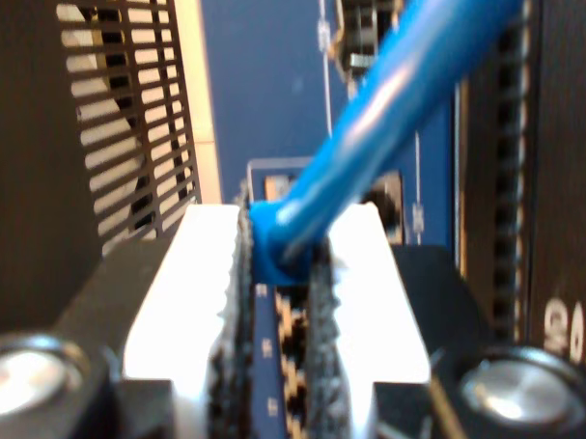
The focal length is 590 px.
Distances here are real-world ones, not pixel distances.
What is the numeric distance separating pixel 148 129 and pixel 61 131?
116 millimetres

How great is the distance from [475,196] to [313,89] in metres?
0.04

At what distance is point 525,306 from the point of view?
0.10 meters

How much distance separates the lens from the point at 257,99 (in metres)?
0.11

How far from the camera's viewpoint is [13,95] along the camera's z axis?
29.5cm

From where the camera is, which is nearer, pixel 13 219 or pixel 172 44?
pixel 13 219

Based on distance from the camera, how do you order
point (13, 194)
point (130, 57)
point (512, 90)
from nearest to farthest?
1. point (512, 90)
2. point (13, 194)
3. point (130, 57)

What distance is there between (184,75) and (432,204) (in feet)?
1.48

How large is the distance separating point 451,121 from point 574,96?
20 mm

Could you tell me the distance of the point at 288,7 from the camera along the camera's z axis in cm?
10.7

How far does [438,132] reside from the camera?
0.11 metres

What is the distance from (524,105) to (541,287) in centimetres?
3.1

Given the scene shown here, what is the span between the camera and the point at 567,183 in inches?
3.75

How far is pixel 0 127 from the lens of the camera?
28.9 centimetres

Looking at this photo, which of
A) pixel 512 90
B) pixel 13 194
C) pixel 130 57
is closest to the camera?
pixel 512 90

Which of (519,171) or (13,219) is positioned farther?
(13,219)

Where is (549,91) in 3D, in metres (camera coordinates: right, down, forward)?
(0.040, -0.020, 0.091)

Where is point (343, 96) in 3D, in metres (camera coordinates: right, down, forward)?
(0.009, -0.023, 0.110)

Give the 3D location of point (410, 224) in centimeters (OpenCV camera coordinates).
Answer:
(2.3, 0.1, 11.3)

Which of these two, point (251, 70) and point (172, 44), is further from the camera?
point (172, 44)

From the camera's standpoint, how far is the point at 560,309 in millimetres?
102

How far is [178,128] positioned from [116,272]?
0.45 metres

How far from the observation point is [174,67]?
50.6 centimetres
